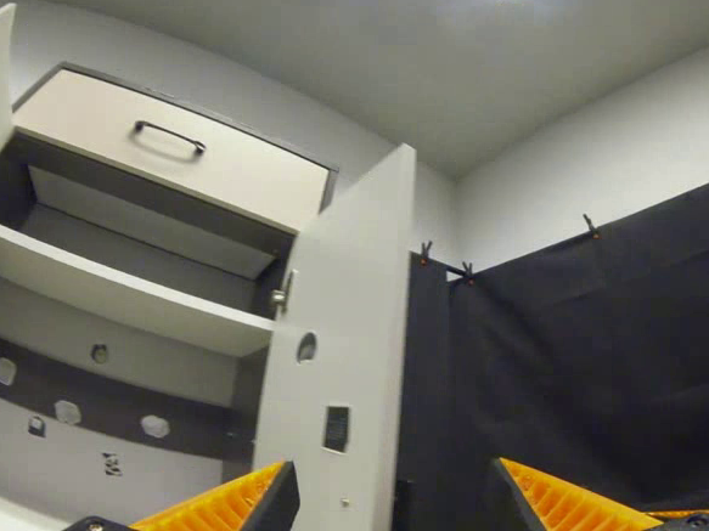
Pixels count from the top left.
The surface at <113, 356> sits 41.6 centimetres from the camera.
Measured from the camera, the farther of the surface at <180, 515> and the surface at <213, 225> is the surface at <213, 225>.
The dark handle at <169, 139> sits 34.6 centimetres from the camera.
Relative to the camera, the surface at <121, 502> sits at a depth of 33.7 centimetres.
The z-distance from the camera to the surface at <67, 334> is 39.0 centimetres.
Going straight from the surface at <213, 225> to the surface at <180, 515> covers 35.8 centimetres.
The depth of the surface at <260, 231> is 39.0 centimetres.
